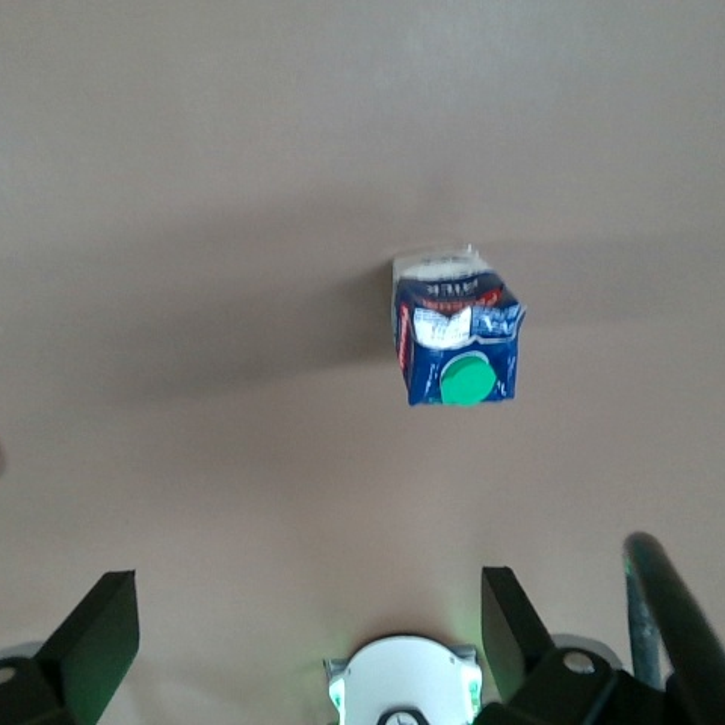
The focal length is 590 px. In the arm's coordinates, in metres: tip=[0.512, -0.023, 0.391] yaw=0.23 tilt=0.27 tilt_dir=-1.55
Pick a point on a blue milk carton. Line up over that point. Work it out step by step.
Blue milk carton: at (456, 316)
Going straight down, the gripper lands at: (355, 269)
Offset right in the image: about 0.065 m
Offset up in the image: about 0.016 m (measured parallel to the ground, though from here the point appears below the landing spot)
Image right, in the arm's axes = (cos(yaw), sin(yaw)) = (cos(0.23), sin(0.23)) = (0.974, 0.228)
Image up, in the arm's axes = (-sin(yaw), cos(yaw)) = (-0.228, 0.974)
Move = offset right * image right + offset up * image up = 0.065 * (0.974, 0.228) + 0.016 * (-0.228, 0.974) = (0.060, 0.030) m
Target = tip + move = (0.512, -0.023) + (0.060, 0.030) = (0.572, 0.007) m
Distance to move = sqrt(0.060^2 + 0.030^2) = 0.067 m
Lined up already (within 0.02 m)? 0.067 >= 0.02, so no
